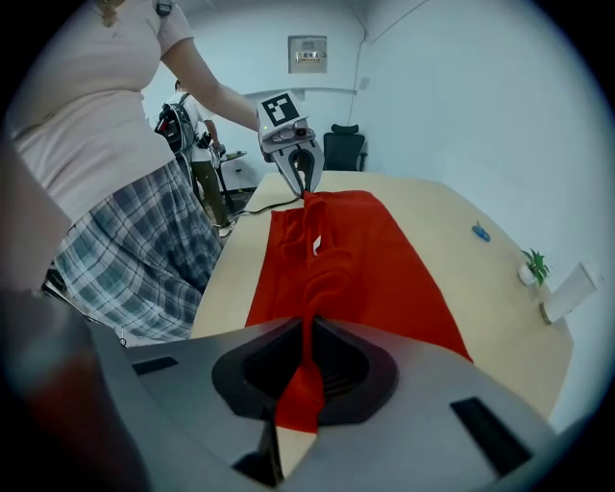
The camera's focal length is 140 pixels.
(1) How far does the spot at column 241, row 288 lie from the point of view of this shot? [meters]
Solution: around 0.205 meters
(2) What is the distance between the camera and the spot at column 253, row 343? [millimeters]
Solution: around 62 millimeters
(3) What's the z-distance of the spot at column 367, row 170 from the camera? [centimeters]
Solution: around 162.6 centimeters
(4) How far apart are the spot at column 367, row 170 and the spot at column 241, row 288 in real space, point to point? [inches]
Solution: around 76.2 inches
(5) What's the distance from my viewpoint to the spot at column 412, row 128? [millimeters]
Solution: around 758 millimeters
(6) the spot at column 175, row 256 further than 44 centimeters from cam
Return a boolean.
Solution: false
